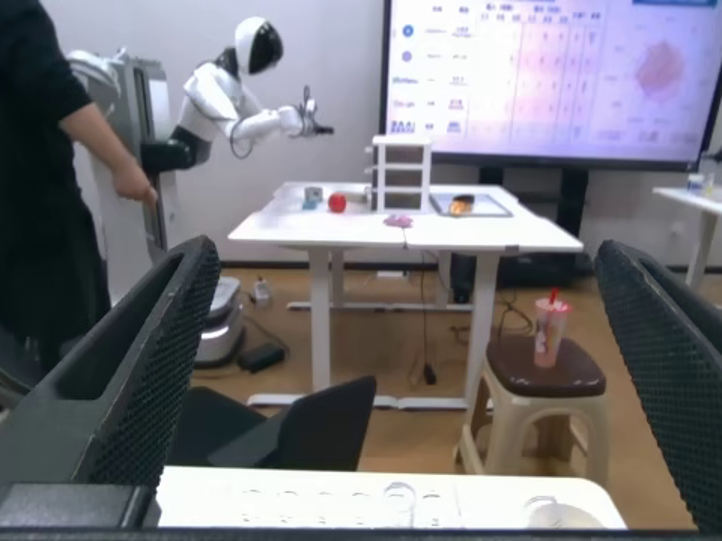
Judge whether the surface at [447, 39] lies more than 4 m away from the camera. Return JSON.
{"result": false}
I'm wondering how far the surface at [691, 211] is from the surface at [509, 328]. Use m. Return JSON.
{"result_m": 1.68}
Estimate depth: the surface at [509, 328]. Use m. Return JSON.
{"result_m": 2.60}
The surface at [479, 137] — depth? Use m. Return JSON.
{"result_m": 2.77}
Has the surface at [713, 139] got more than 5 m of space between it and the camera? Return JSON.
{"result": false}
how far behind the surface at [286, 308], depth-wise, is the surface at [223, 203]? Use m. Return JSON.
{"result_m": 0.44}
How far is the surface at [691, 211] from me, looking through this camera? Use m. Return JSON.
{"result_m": 3.19}
